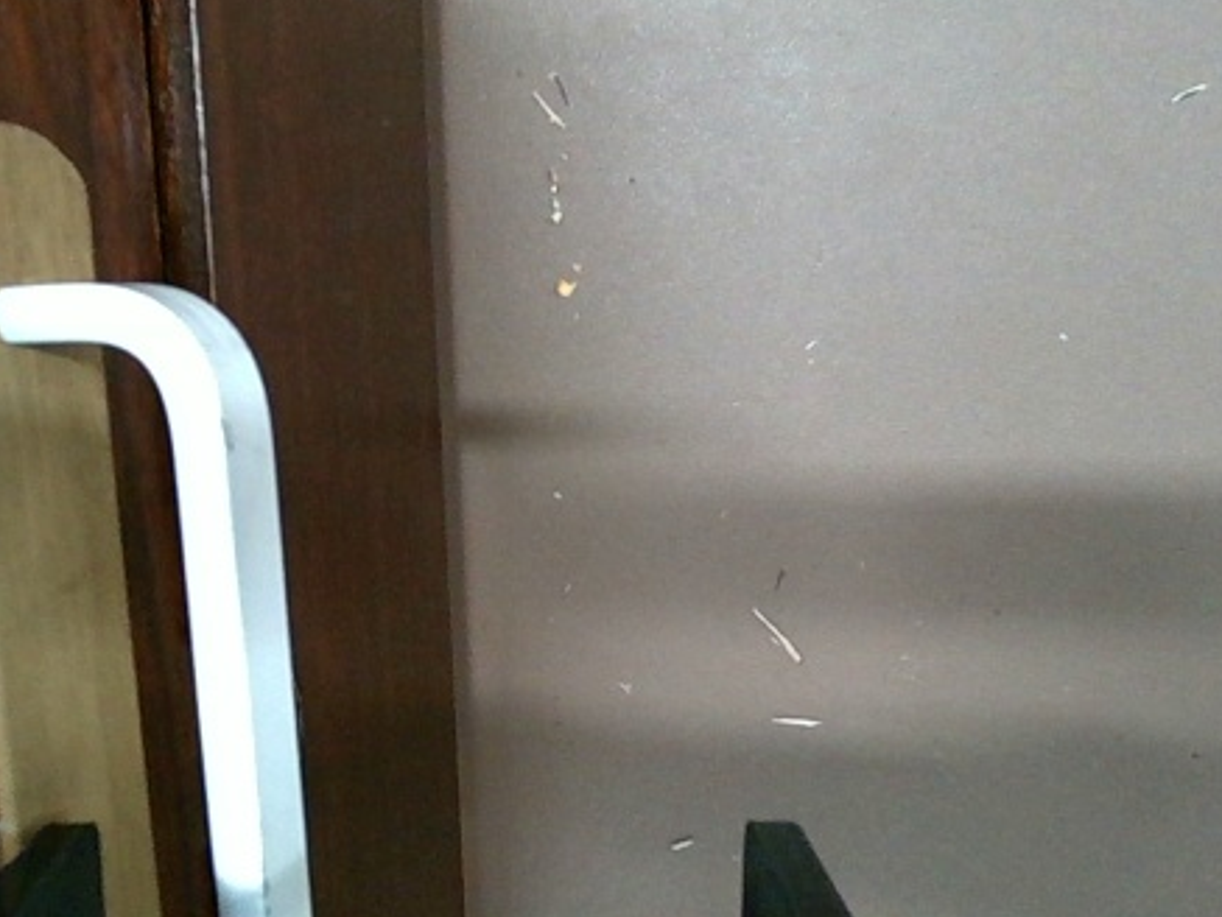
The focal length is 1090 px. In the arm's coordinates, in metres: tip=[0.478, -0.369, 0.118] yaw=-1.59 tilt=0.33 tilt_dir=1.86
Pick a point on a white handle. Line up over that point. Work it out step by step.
White handle: at (191, 350)
Spot straight below the gripper: (606, 590)
Gap right in the image ~ -0.018 m
Gap up in the image ~ 0.079 m
Image right, in the arm's axes = (cos(yaw), sin(yaw)) = (cos(-1.59), sin(-1.59)) = (-0.019, -1.000)
Image up, in the arm's axes = (-sin(yaw), cos(yaw)) = (1.000, -0.019)
Move = gap right * image right + gap up * image up = -0.018 * (-0.019, -1.000) + 0.079 * (1.000, -0.019) = (0.079, 0.016) m
Target = tip + move = (0.478, -0.369) + (0.079, 0.016) = (0.557, -0.353) m
Distance to move = sqrt(0.079**2 + 0.016**2) = 0.081 m
Lined up to begin with (within 0.02 m)? 0.081 >= 0.02, so no
